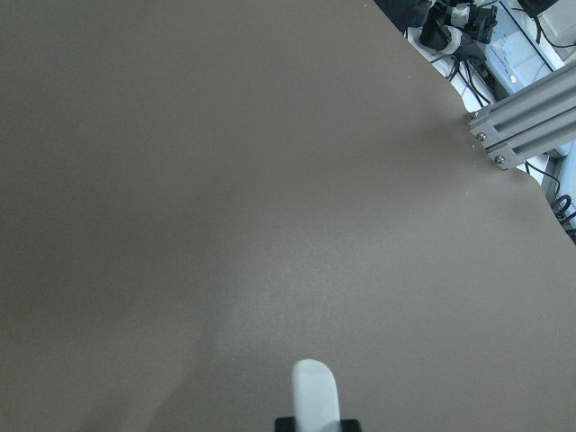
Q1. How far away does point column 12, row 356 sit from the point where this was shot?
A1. 7.2 in

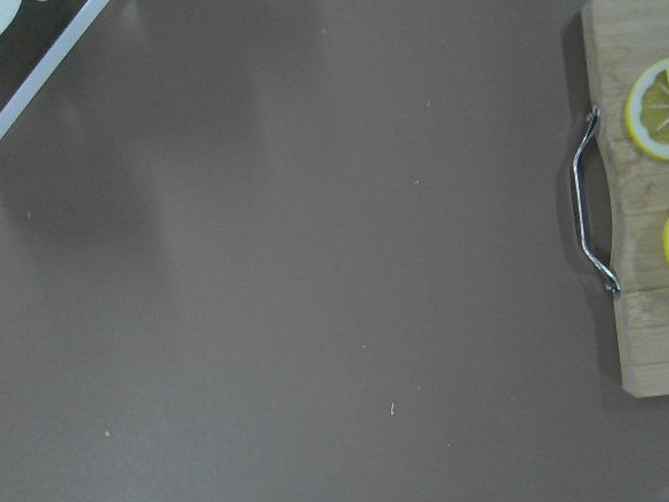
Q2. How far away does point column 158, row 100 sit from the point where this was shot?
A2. 13.5 in

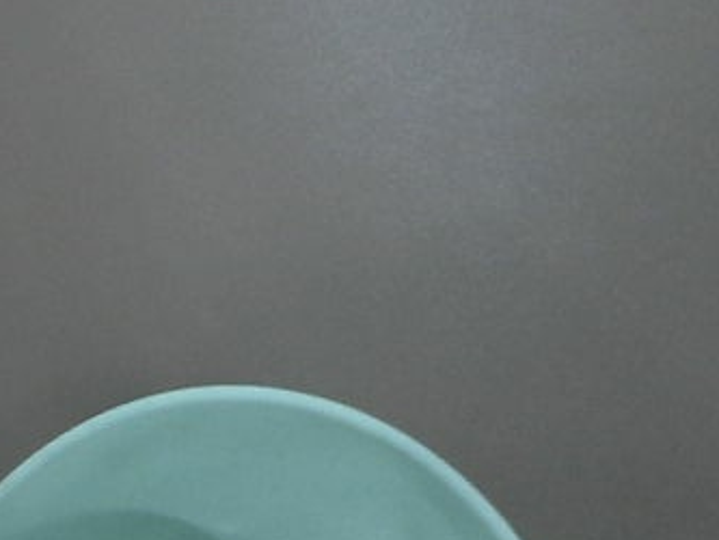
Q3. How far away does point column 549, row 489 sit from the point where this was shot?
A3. 10.0 in

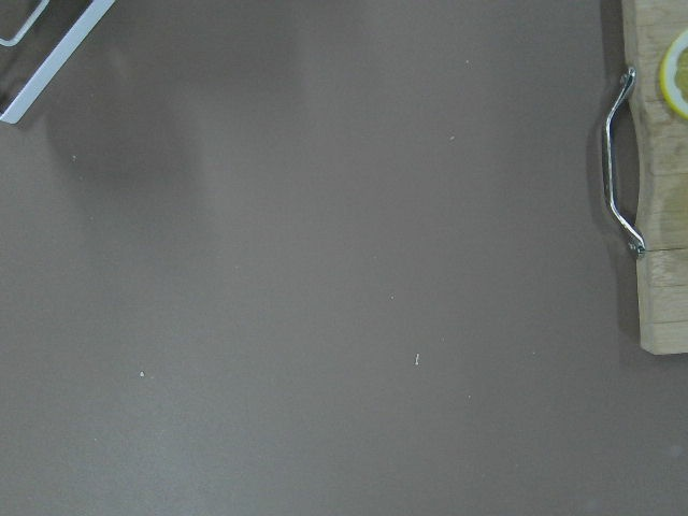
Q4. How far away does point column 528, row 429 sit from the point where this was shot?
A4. 13.1 in

